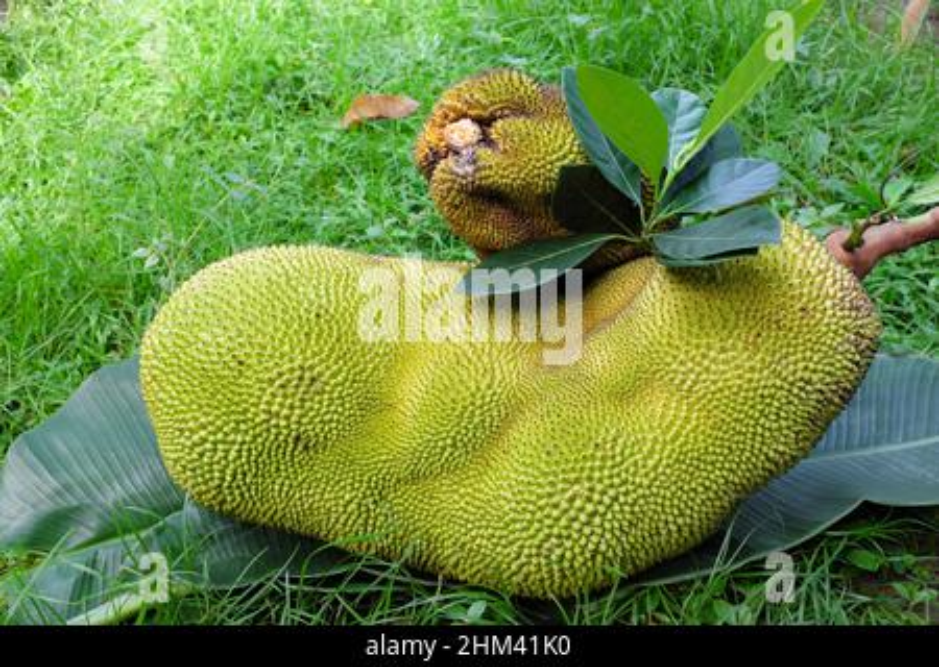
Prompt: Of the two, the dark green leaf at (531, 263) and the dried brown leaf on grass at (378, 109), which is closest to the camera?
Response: the dark green leaf

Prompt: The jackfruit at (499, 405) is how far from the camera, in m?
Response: 1.087 m

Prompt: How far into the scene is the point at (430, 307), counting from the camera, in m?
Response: 1.128 m

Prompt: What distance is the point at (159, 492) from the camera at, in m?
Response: 1.208 m

